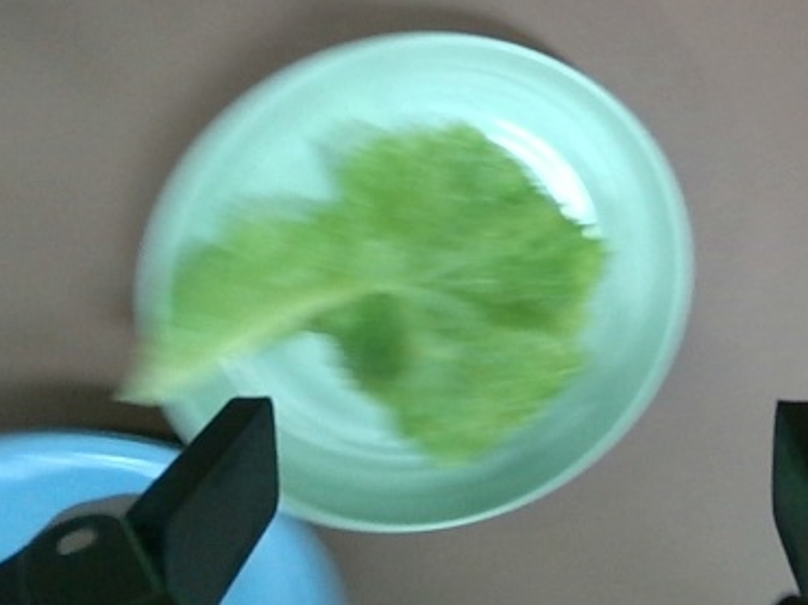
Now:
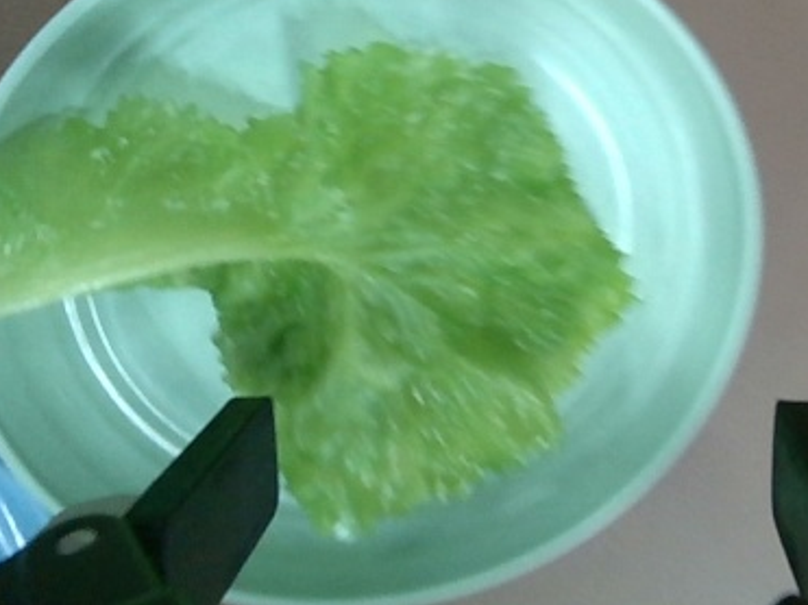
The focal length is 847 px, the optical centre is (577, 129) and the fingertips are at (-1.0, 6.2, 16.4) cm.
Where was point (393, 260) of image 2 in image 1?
[429, 275]
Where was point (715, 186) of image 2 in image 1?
[633, 161]
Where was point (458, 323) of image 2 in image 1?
[488, 304]
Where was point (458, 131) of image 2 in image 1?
[448, 178]
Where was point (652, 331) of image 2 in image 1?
[630, 273]
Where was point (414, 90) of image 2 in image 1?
[411, 161]
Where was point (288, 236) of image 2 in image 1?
[356, 279]
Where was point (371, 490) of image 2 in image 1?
[465, 432]
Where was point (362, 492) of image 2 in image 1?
[460, 434]
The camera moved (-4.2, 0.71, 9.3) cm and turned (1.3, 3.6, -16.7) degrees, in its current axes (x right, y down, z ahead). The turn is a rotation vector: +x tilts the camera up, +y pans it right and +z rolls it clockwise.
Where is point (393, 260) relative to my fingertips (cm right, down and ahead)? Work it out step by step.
Match in image 1: (429, 275)
Lens distortion: small
With the camera's turn undone = (429, 275) rotated by (-1.3, -3.6, 16.7) degrees = (334, 239)
Shift in x = 334 - 393 = -59 px
Pixels from centre = 334 - 577 = -243 px
Depth = (focal length × move right - pixels from centre × move ahead) / shift = (847 × (-4.2) - (-243) × 9.3) / (-59) = (-3557.4 - (-2259.9)) / (-59) = -1297.5 / (-59) = 22.0 cm
Right of the camera = (x - centre x) × depth / focal length = (393 - 577) × 22.0 / 847 = -4.8 cm
Down from the camera = (y - centre y) × depth / focal length = (260 - 129) × 22.0 / 847 = 3.4 cm
Offset = (right, down, depth) - fingertips = (-4.8, 3.4, 22.0) - (-1.0, 6.2, 16.4) = (-3.8, -2.8, 5.6) cm
If I closed now, would that point be between the fingertips? no
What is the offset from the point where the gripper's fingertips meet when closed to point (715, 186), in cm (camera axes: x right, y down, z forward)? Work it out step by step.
Match in image 1: (633, 161)
Lens distortion: small
With the camera's turn undone = (633, 161) rotated by (-1.3, -3.6, 16.7) degrees = (566, 187)
Shift in x = 566 - 715 = -149 px
Pixels from centre = 566 - 577 = -11 px
Depth = (focal length × move right - pixels from centre × move ahead) / shift = (847 × (-4.2) - (-11) × 9.3) / (-149) = (-3557.4 - (-102.3)) / (-149) = -3455.1 / (-149) = 23.2 cm
Right of the camera = (x - centre x) × depth / focal length = (715 - 577) × 23.2 / 847 = 3.8 cm
Down from the camera = (y - centre y) × depth / focal length = (186 - 129) × 23.2 / 847 = 1.6 cm
Offset = (right, down, depth) - fingertips = (3.8, 1.6, 23.2) - (-1.0, 6.2, 16.4) = (4.8, -4.6, 6.8) cm
If I closed now, would that point be between the fingertips? no
